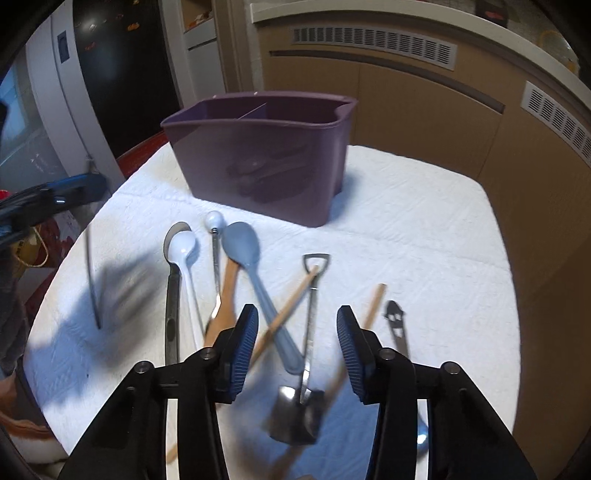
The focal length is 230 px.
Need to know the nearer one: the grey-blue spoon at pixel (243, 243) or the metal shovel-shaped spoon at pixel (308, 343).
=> the metal shovel-shaped spoon
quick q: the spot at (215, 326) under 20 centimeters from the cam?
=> yes
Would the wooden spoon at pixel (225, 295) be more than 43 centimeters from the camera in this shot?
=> no
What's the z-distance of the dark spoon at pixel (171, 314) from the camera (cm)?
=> ~16.8 centimeters
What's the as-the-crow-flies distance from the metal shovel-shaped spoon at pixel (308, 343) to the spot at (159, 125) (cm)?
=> ~249.4 centimeters
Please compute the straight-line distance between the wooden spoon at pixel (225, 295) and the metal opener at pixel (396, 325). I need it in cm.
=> ~13.9 centimeters
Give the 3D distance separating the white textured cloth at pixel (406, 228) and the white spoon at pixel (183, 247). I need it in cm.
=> ~22.7 centimeters
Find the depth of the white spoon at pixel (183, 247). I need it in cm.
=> ~20.7 centimeters
